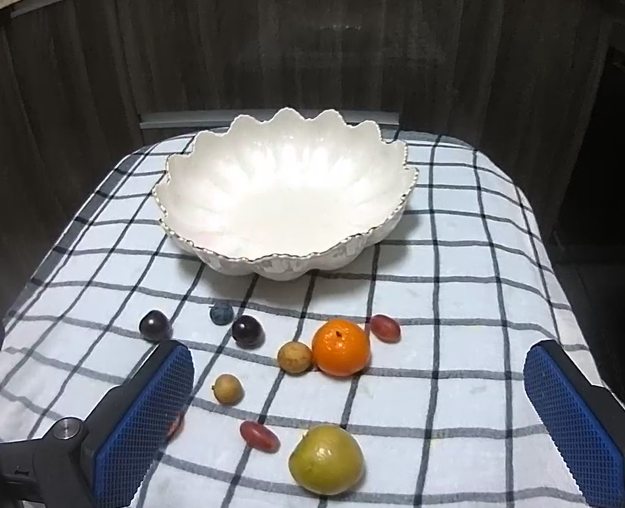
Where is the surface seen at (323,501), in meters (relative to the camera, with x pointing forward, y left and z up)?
(0.242, -0.003, -0.169)

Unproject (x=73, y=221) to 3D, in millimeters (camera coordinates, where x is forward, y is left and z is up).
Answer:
(474, 320, 37)

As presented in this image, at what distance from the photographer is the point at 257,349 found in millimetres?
343

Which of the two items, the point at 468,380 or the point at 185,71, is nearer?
the point at 468,380

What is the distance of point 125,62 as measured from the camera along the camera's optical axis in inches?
29.26

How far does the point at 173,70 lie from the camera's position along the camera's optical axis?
75.2cm

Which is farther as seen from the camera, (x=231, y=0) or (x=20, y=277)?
(x=20, y=277)

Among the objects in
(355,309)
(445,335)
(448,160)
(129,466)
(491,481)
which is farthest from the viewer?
(448,160)

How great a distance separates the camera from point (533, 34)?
59.1 centimetres

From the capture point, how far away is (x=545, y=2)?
54.3 cm

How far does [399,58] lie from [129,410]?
0.749 m

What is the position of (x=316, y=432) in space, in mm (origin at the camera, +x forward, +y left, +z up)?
(246, 0, -116)

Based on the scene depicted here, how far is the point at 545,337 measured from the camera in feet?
1.018

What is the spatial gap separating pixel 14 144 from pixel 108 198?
2.040 ft

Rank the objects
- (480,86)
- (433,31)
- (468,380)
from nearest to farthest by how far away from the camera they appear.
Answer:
1. (468,380)
2. (433,31)
3. (480,86)

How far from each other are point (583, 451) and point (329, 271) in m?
0.345

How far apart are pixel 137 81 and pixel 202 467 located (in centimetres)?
79.5

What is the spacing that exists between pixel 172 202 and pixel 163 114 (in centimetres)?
50.7

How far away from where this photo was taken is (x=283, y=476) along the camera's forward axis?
25.8 centimetres

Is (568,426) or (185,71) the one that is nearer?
(568,426)

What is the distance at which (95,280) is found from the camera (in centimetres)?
40.6

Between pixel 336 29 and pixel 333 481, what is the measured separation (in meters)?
0.700

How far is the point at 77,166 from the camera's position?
95.8 cm
